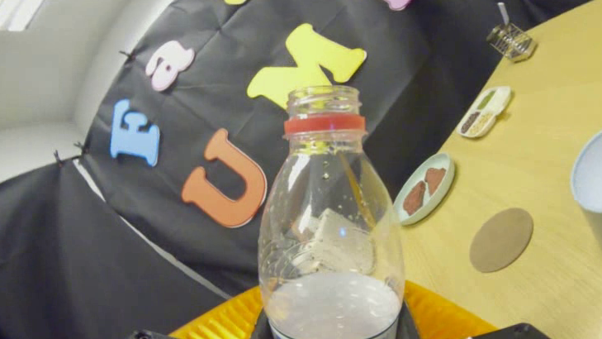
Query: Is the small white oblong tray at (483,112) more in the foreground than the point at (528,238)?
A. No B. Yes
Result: A.
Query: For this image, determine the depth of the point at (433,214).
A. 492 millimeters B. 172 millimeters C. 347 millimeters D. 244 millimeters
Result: A.
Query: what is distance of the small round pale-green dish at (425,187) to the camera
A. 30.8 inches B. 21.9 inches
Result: B.
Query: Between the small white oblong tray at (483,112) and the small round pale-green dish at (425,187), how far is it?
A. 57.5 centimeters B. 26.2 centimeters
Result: B.
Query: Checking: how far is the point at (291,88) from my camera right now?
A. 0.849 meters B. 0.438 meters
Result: A.
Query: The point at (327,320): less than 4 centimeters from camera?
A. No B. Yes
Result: A.
